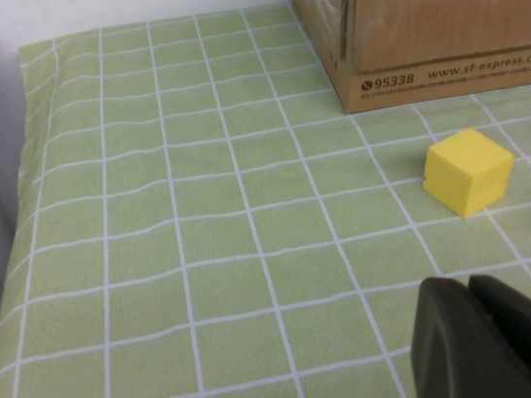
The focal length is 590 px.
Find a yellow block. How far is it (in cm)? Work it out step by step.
Pixel: (467, 171)
Edges: (428, 148), (503, 195)
Apparent size = sqrt((503 - 428)**2 + (195 - 148)**2) = 89 px
Actual size ~ 5.7 cm
Distance = focal length * actual size / apparent size = 590 * 5.7 / 89 = 37.8 cm
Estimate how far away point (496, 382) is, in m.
0.076
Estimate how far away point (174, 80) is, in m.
0.531
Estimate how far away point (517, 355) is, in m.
0.084
